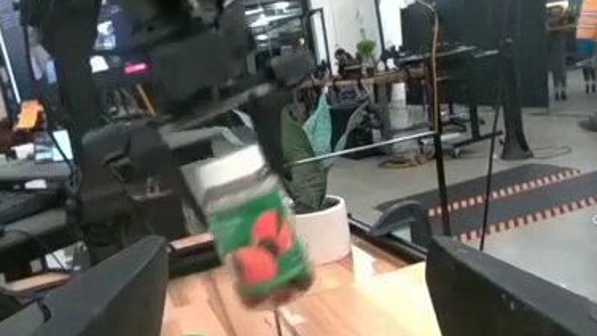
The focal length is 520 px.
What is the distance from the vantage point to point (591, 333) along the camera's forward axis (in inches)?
2.70

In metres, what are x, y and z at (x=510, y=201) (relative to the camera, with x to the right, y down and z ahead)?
(1.295, 0.207, 3.304)

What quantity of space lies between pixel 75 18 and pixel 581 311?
64.2 centimetres

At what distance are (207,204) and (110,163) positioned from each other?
77 millimetres

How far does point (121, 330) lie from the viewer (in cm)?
7.6

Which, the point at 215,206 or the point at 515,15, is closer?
the point at 215,206

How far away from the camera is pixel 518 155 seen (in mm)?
3793

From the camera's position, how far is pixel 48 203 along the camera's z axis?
102.4 centimetres

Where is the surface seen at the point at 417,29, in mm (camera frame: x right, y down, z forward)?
(929, -1092, 4167)

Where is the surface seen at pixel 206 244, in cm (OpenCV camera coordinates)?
(-14.9, 12.2, 81.9)

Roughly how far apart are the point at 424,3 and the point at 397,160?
1.245 m

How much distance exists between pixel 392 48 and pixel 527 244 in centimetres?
243.5

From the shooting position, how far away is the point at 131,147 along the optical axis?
36.7 cm

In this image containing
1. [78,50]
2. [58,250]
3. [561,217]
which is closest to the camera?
[78,50]

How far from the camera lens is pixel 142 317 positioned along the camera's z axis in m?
0.085

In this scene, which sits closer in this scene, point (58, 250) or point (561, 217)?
point (58, 250)

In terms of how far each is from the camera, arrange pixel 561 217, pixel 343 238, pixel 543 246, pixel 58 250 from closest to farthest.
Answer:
pixel 343 238 → pixel 58 250 → pixel 543 246 → pixel 561 217

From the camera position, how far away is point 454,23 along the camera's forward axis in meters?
3.781

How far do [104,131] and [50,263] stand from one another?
0.634 meters

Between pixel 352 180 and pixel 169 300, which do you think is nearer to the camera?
pixel 169 300

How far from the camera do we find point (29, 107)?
135.5cm

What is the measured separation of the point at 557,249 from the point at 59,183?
2.333 m

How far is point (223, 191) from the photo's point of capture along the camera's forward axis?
0.366 metres
